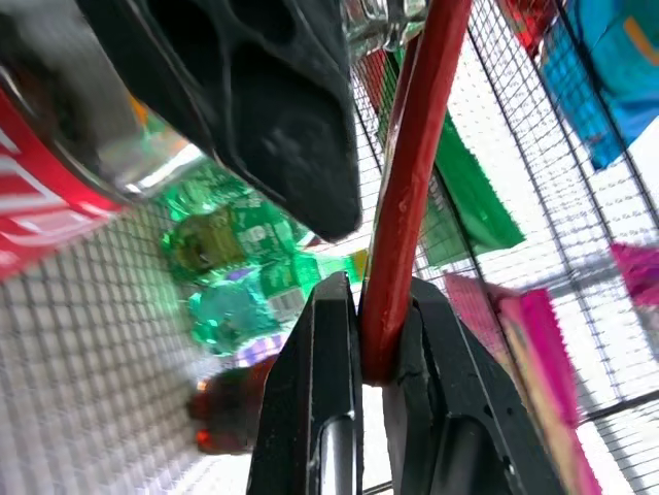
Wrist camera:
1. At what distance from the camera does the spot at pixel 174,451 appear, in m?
0.248 m.
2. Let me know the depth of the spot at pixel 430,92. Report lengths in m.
0.066 m.
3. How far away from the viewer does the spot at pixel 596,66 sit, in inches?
10.4 in.
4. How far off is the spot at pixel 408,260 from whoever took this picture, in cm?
7.0 cm.
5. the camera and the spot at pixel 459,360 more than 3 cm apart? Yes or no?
Yes.
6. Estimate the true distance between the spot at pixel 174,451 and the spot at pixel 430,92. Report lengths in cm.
26.0 cm.
